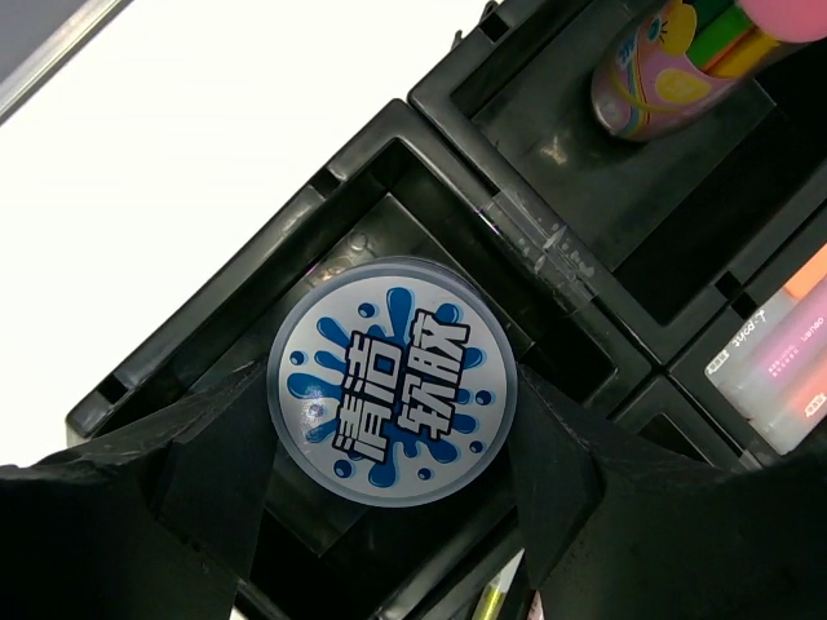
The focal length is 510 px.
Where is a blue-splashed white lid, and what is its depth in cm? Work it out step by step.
Pixel: (392, 368)
Endpoints: (281, 441), (502, 330)
Size in the image = √((502 - 281)² + (441 - 330)²) = 247 px
Actual size ≈ 6.2 cm
Distance from the camera = focal length × actual size / size in the image = 510 × 6.2 / 247 = 12.8 cm
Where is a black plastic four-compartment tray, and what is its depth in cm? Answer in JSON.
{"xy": [679, 216], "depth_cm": 23.4}
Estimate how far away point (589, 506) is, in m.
0.075
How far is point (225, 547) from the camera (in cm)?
10.2
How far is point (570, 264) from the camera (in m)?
0.159
